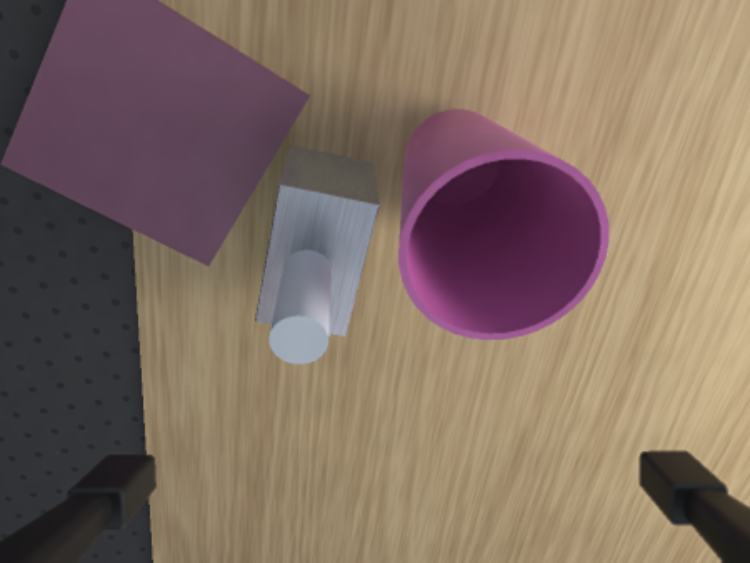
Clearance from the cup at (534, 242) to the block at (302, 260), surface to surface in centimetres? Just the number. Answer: 0.9
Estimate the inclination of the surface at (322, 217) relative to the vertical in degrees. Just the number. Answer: 90
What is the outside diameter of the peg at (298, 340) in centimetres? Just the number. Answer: 2.1
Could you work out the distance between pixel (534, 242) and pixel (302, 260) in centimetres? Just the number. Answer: 9.9
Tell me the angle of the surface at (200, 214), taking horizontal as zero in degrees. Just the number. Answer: 0
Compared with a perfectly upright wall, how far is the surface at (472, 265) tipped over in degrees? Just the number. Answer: 6
